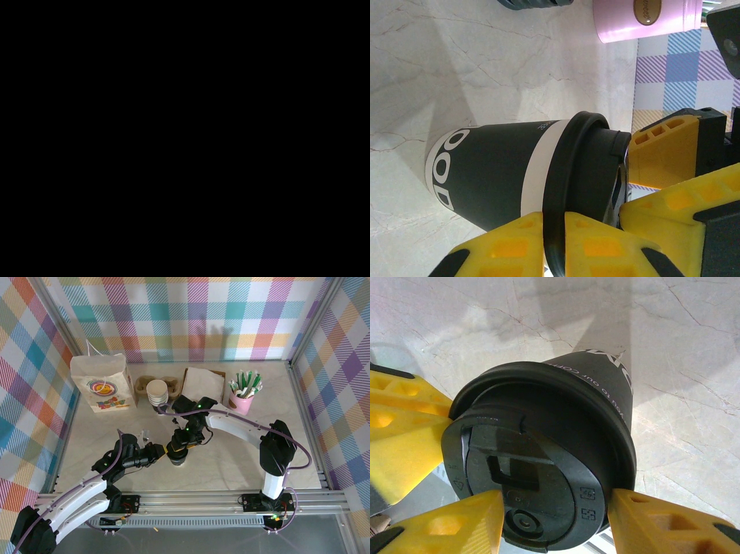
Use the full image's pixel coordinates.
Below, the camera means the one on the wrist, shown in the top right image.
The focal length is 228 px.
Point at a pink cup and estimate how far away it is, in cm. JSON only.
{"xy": [647, 20], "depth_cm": 35.0}
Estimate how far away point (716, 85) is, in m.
0.650
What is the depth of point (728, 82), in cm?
63.5
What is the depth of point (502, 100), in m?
0.217
